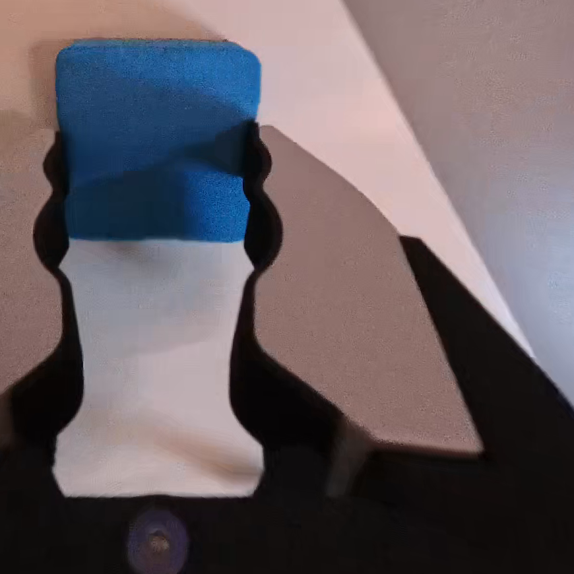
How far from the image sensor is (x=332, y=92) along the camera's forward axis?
14.8 cm

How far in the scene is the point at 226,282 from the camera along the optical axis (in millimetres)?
171

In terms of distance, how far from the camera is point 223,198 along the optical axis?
13.2 cm

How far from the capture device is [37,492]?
58 millimetres

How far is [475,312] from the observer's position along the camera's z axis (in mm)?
90
